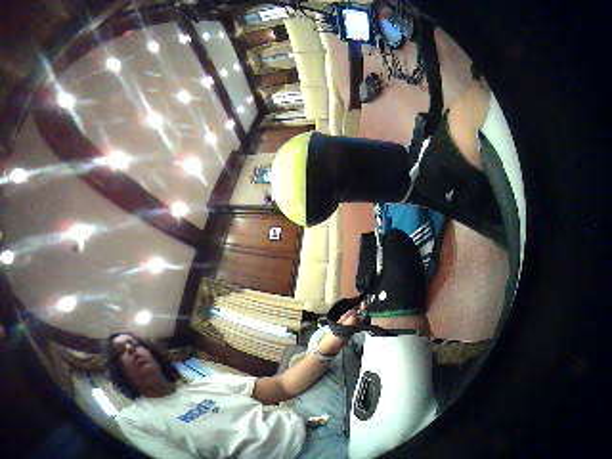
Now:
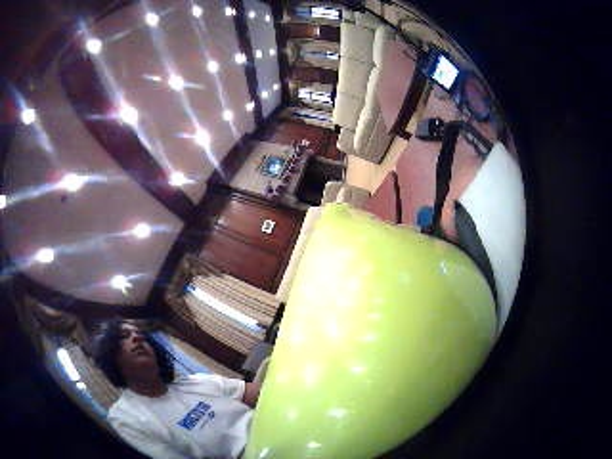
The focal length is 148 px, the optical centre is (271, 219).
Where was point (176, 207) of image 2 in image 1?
[184, 236]
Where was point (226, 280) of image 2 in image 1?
[247, 294]
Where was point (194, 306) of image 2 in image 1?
[221, 327]
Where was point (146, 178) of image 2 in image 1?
[148, 215]
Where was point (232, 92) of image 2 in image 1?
[209, 116]
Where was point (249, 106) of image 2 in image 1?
[229, 124]
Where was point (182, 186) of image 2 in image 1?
[184, 215]
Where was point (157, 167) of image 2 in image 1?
[156, 202]
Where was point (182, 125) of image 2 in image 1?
[170, 158]
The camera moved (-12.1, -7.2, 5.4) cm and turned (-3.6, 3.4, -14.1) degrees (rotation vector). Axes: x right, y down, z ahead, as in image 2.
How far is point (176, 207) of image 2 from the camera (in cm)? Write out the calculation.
Same point in image 1: (184, 236)
Lens distortion: too large to triangulate
Depth ≈ 371.3 cm
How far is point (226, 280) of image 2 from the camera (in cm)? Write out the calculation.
Same point in image 1: (247, 294)
Lens distortion: too large to triangulate
Depth ≈ 340.2 cm
